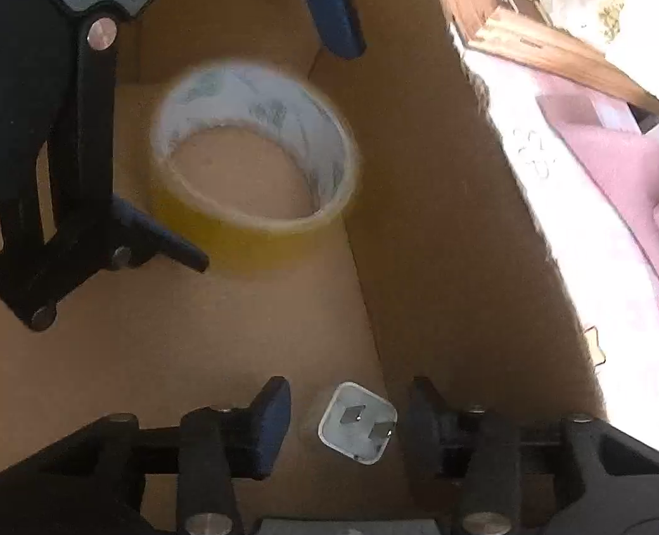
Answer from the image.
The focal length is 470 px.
What's the straight distance from the tape roll near column 253, row 165 over to the wooden chessboard box near column 515, row 12?
0.224m
What's the straight distance from the white charger plug near column 357, row 421 over to the spot at column 527, row 185?
0.203m
What's the straight distance from the spot at column 390, row 364 over to the spot at column 590, row 69?
0.328m
